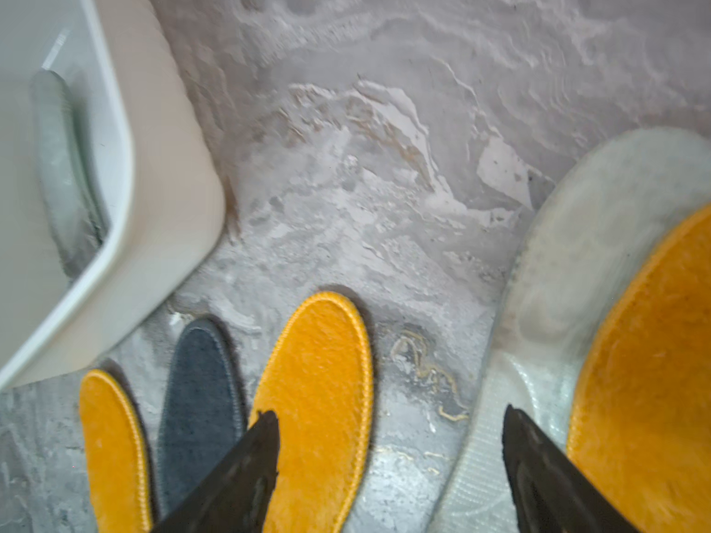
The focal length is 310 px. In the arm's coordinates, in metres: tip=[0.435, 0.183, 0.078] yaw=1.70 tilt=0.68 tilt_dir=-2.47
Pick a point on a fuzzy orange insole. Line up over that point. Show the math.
Fuzzy orange insole: at (315, 387)
Where the gripper would land: (448, 373)
Error right in the picture ≈ -0.075 m
Error up in the picture ≈ -0.012 m
Picture right, in the arm's axes = (cos(yaw), sin(yaw)) = (cos(1.70), sin(1.70)) = (-0.129, 0.992)
Picture up, in the arm's axes = (-sin(yaw), cos(yaw)) = (-0.992, -0.129)
Move = error right × picture right + error up × picture up = -0.075 × (-0.129, 0.992) + (-0.012) × (-0.992, -0.129) = (0.022, -0.073) m
New position = tip + move = (0.435, 0.183) + (0.022, -0.073) = (0.457, 0.110) m
Length of the move = √(0.022² + (-0.073)²) = 0.076 m
Lined up before the move (within 0.02 m)? 0.076 ≥ 0.02, so no
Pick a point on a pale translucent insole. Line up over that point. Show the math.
Pale translucent insole: at (651, 175)
Where the gripper would land: (448, 373)
Error right in the picture ≈ 0.084 m
Error up in the picture ≈ 0.083 m
Picture right, in the arm's axes = (cos(yaw), sin(yaw)) = (cos(1.70), sin(1.70)) = (-0.129, 0.992)
Picture up, in the arm's axes = (-sin(yaw), cos(yaw)) = (-0.992, -0.129)
Move = error right × picture right + error up × picture up = 0.084 × (-0.129, 0.992) + 0.083 × (-0.992, -0.129) = (-0.093, 0.073) m
New position = tip + move = (0.435, 0.183) + (-0.093, 0.073) = (0.342, 0.256) m
Length of the move = √((-0.093)² + 0.073²) = 0.118 m
Lined up before the move (within 0.02 m)? 0.118 ≥ 0.02, so no
